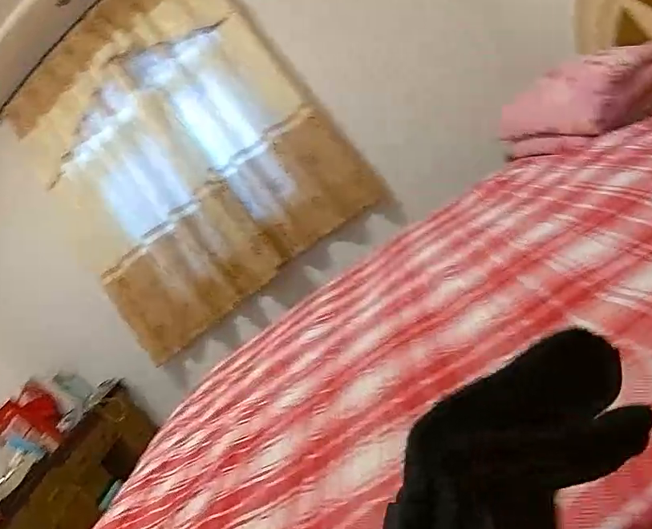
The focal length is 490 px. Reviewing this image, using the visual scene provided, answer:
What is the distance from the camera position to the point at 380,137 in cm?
225.1

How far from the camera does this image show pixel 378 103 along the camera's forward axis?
223.0 cm

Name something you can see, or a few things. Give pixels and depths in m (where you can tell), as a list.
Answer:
- pink folded blanket [585, 102]: 1.066 m
- pants [528, 414]

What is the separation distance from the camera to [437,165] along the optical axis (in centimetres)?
224.1

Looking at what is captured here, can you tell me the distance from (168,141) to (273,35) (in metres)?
0.714

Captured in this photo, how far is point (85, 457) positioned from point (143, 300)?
863 mm

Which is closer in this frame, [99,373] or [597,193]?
[597,193]

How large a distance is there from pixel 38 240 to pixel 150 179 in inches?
32.91

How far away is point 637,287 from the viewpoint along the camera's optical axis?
38.9 centimetres

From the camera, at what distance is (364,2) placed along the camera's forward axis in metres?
2.175

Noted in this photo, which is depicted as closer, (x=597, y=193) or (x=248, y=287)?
(x=597, y=193)

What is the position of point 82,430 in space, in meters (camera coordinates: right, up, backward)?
(-1.323, -0.769, -2.279)

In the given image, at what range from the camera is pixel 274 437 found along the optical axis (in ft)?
2.294

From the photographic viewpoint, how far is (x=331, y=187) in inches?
92.37

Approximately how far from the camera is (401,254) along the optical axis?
1.324 meters

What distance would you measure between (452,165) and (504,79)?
0.512 metres

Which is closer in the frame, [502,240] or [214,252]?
[502,240]

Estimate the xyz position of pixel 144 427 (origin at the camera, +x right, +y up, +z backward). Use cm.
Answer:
(-109.3, -87.7, -264.9)
